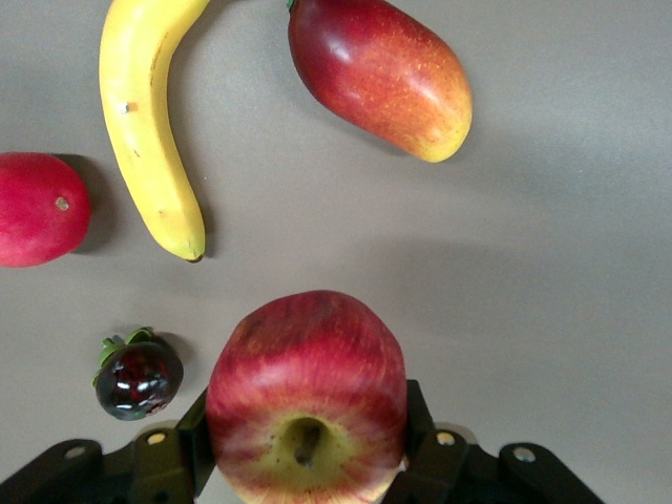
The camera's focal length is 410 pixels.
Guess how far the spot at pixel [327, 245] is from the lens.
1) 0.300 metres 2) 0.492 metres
1

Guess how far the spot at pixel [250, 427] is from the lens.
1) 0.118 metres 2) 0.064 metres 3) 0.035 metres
1

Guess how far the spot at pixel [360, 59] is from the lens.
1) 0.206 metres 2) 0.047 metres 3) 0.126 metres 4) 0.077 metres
1

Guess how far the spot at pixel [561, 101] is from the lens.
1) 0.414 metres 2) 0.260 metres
2

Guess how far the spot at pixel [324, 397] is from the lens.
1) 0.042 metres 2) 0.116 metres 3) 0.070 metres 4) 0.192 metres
2

